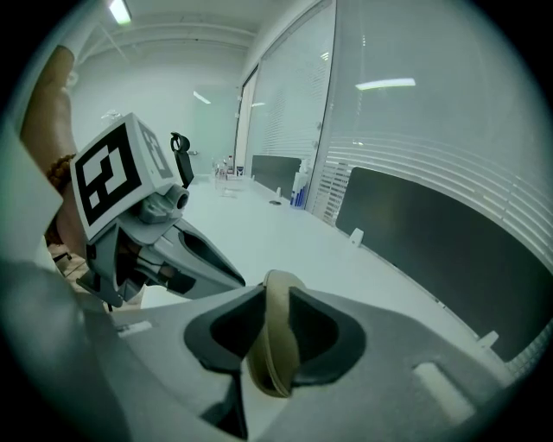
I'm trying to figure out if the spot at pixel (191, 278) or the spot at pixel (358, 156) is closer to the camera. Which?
The spot at pixel (191, 278) is nearer.
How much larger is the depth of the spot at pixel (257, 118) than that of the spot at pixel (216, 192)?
It's 46.2 centimetres deeper.
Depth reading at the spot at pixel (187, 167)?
I'd say 98.1 centimetres.
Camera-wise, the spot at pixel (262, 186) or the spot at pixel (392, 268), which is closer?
Going with the spot at pixel (392, 268).
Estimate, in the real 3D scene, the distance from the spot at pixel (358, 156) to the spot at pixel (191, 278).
Just about 56.4 centimetres.
